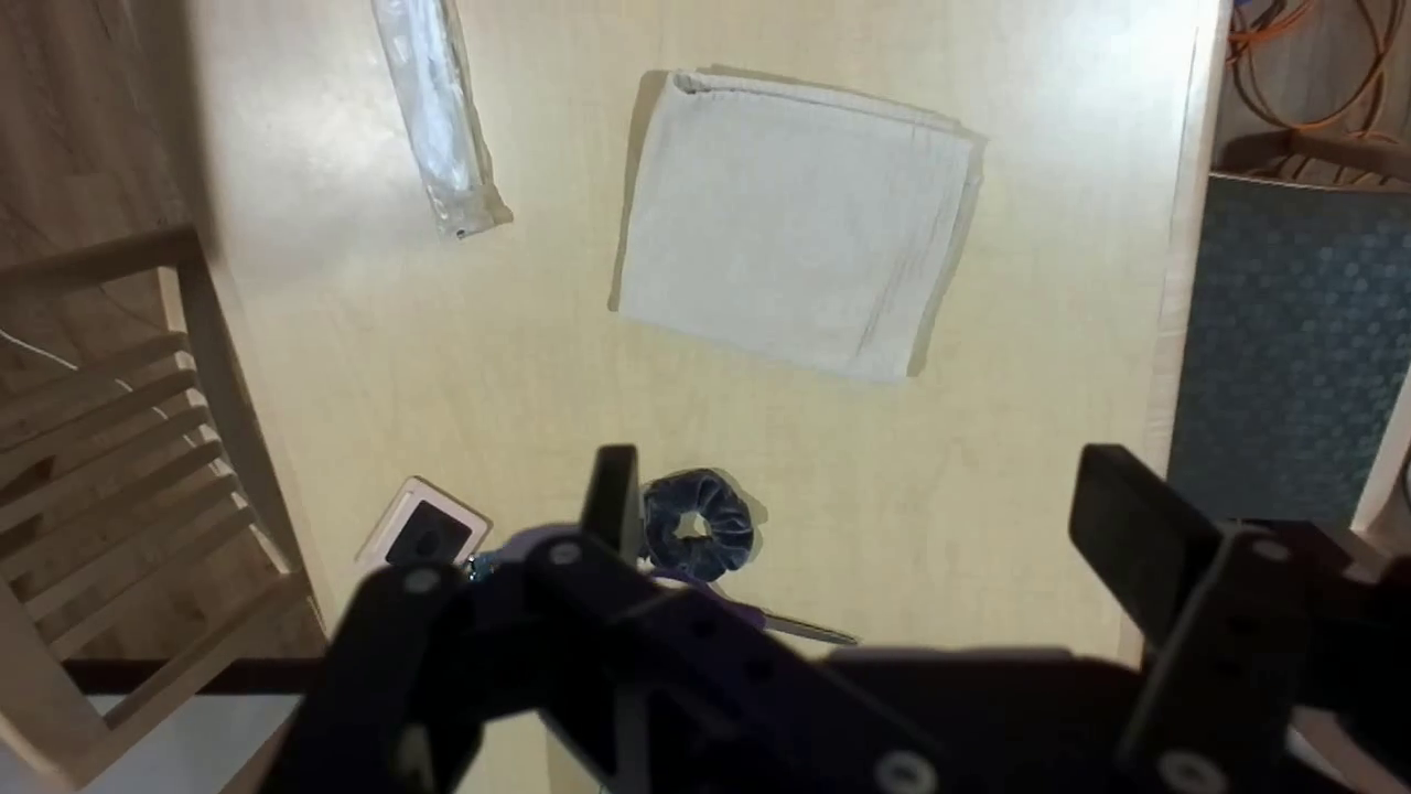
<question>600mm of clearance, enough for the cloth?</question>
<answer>Yes</answer>
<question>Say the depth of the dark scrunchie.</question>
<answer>Around 694mm</answer>
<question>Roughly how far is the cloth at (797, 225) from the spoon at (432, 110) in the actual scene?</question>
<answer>Around 269mm</answer>
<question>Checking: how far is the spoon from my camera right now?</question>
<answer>Around 569mm</answer>
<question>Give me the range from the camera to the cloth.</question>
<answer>Around 575mm</answer>
